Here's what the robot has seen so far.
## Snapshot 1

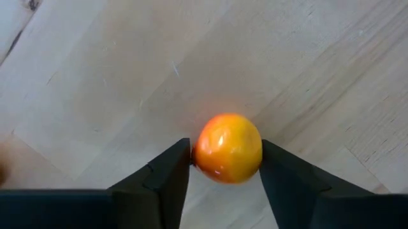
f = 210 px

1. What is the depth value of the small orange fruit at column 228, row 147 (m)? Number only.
0.083
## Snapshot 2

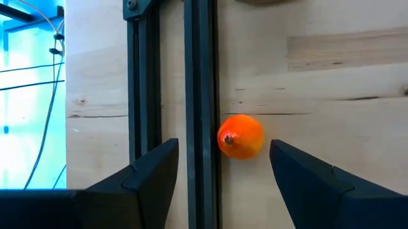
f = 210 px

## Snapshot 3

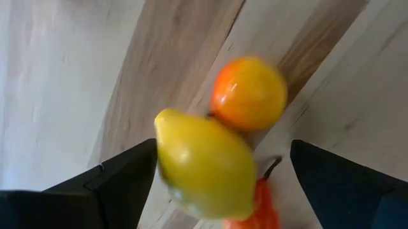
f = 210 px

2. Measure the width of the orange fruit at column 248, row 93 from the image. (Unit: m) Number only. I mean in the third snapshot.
0.033
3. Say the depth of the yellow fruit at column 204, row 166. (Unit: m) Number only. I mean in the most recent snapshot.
0.085
